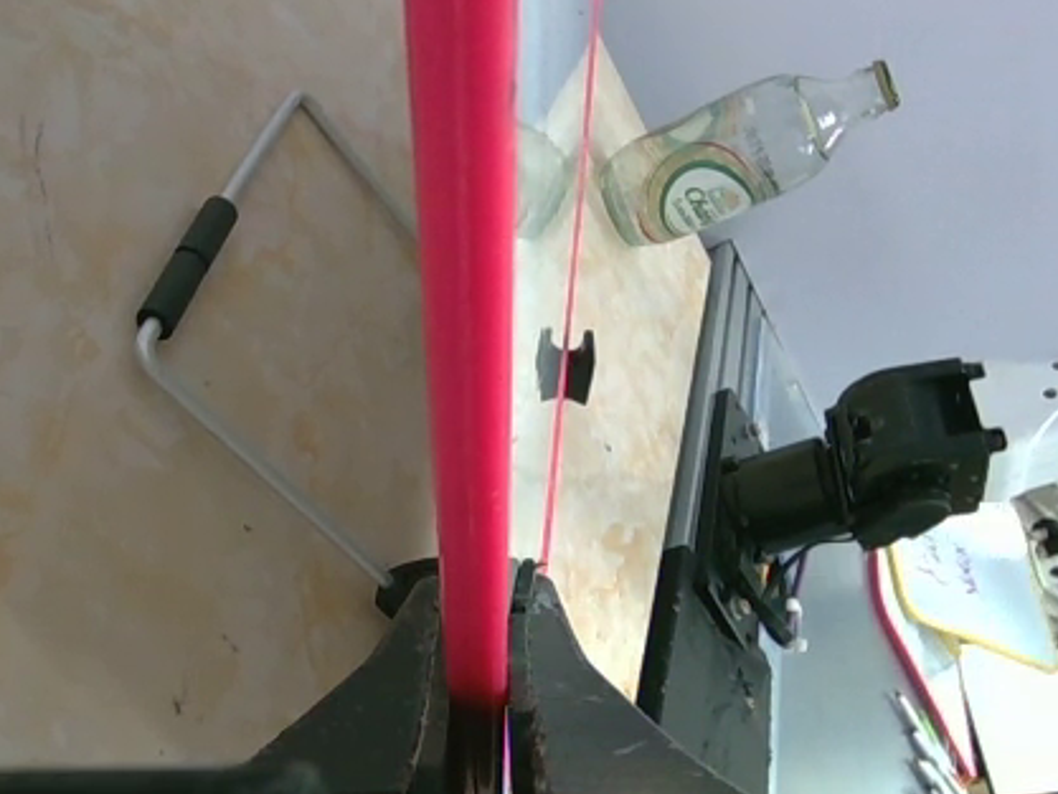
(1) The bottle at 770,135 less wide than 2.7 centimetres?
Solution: Nope.
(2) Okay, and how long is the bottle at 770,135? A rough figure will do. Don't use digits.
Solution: Seventeen centimetres.
